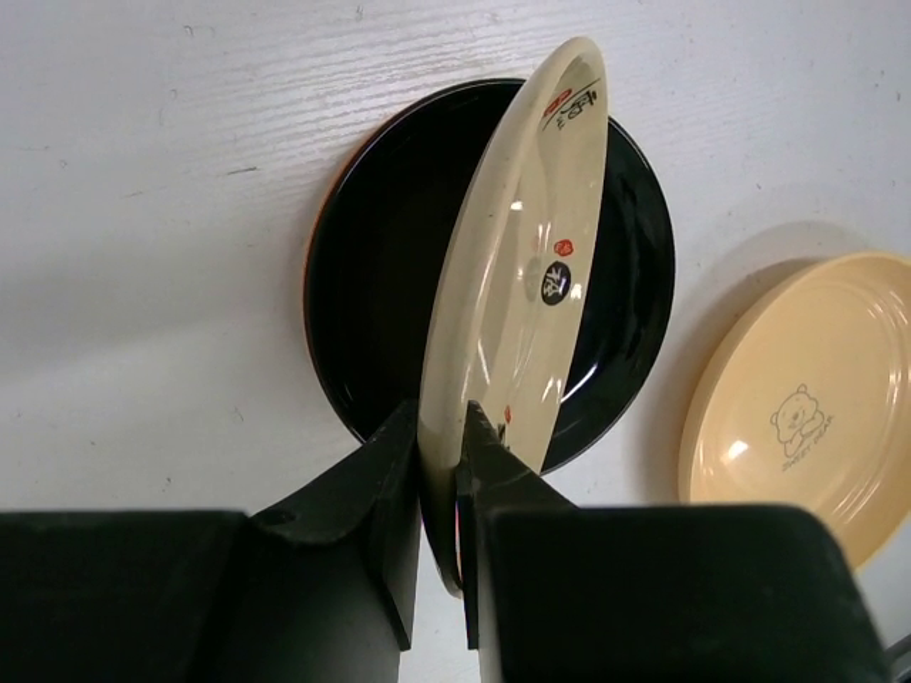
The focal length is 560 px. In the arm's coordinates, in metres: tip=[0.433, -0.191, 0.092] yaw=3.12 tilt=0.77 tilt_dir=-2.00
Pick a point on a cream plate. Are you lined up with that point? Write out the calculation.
Cream plate: at (514, 281)
Going straight down, the gripper lands at: (382, 361)
Error right in the image: about 0.044 m
Error up in the image: about 0.030 m
Image right, in the arm's axes = (cos(yaw), sin(yaw)) = (cos(3.12), sin(3.12)) = (-1.000, 0.022)
Image up, in the arm's axes = (-sin(yaw), cos(yaw)) = (-0.022, -1.000)
Move = error right * image right + error up * image up = 0.044 * (-1.000, 0.022) + 0.030 * (-0.022, -1.000) = (-0.045, -0.029) m
Target = tip + move = (0.433, -0.191) + (-0.045, -0.029) = (0.388, -0.220) m
Length of the move = sqrt((-0.045)^2 + (-0.029)^2) = 0.054 m
Lined up (within 0.02 m)? 0.054 >= 0.02, so no
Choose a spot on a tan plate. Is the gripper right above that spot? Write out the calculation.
Tan plate: at (799, 420)
Going straight down, the gripper lands at: (382, 361)
Error right in the image: about 0.238 m
Error up in the image: about -0.055 m
Image right, in the arm's axes = (cos(yaw), sin(yaw)) = (cos(3.12), sin(3.12)) = (-1.000, 0.022)
Image up, in the arm's axes = (-sin(yaw), cos(yaw)) = (-0.022, -1.000)
Move = error right * image right + error up * image up = 0.238 * (-1.000, 0.022) + (-0.055) * (-0.022, -1.000) = (-0.237, 0.060) m
Target = tip + move = (0.433, -0.191) + (-0.237, 0.060) = (0.196, -0.131) m
Length of the move = sqrt((-0.237)^2 + 0.060^2) = 0.244 m
Lined up (within 0.02 m)? 0.244 >= 0.02, so no
